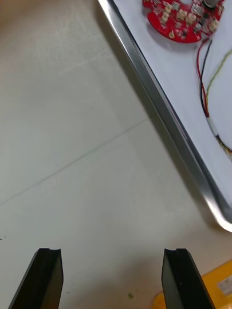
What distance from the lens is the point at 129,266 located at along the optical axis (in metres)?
0.29

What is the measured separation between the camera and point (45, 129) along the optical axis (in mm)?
262

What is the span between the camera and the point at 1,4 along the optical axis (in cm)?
24.0

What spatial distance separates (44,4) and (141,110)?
162mm

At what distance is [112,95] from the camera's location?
26.3 cm

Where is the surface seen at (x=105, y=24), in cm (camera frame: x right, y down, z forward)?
(-1.2, -14.9, 25.1)

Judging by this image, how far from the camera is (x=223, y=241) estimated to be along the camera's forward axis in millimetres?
299

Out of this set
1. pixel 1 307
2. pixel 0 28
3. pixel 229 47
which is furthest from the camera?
pixel 1 307

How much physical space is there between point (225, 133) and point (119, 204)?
0.518 feet

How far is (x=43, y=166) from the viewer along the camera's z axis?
0.27m

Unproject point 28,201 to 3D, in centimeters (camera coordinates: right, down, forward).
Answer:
(-10.5, 5.6, 27.3)

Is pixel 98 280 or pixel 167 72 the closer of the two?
pixel 167 72

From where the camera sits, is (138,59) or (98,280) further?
(98,280)

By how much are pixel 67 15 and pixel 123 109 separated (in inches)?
4.84

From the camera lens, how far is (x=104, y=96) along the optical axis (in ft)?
0.86

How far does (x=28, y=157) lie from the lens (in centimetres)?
26.6

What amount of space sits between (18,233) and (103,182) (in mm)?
122

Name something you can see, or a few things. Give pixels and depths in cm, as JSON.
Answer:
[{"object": "board", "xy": [183, 2], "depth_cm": 25.0}]
